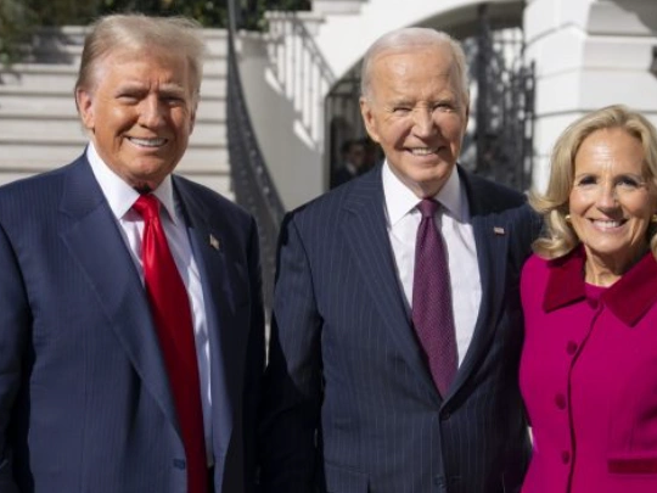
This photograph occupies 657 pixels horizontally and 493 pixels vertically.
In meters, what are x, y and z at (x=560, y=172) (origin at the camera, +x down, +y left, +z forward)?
(-0.19, -0.58, 2.90)

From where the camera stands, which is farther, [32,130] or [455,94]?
[32,130]

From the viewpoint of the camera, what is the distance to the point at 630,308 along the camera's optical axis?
2716 mm

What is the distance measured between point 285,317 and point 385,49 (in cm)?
74

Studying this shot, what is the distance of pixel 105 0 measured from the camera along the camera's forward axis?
13525 mm

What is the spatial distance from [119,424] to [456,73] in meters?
1.21

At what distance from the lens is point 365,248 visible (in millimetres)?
3018

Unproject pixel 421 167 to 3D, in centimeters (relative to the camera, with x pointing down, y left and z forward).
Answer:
(-20, -24, 295)

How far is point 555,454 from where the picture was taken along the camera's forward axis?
9.20 ft

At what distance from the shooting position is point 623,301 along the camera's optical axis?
8.98 ft

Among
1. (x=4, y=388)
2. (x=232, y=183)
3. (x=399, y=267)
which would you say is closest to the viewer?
(x=4, y=388)

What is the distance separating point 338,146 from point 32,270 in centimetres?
1252

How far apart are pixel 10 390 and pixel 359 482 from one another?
92 cm

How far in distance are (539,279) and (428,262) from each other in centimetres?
29

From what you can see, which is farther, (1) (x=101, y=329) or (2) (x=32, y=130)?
(2) (x=32, y=130)

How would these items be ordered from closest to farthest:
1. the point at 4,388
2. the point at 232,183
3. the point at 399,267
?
the point at 4,388
the point at 399,267
the point at 232,183

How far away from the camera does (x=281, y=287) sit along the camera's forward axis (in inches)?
122

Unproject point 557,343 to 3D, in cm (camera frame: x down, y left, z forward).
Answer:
(24, -56, 284)

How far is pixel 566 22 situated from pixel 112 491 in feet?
21.1

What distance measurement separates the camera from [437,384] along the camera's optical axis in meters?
2.92

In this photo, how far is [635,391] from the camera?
264 centimetres

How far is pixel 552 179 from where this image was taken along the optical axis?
9.64 ft
